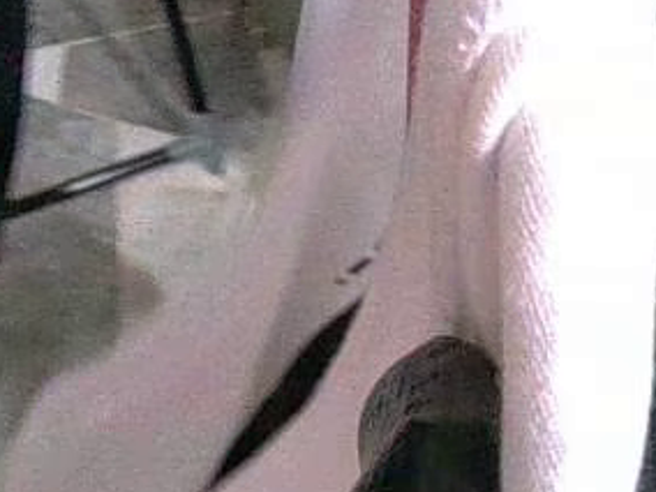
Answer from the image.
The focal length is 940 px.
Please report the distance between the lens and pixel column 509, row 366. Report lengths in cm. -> Roughly 6.4 cm.
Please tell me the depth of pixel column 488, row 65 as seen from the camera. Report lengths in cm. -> It's 6.9 cm away.
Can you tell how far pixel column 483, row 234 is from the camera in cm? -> Its depth is about 7.1 cm.
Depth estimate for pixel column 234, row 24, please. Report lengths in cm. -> That's 119.5 cm.
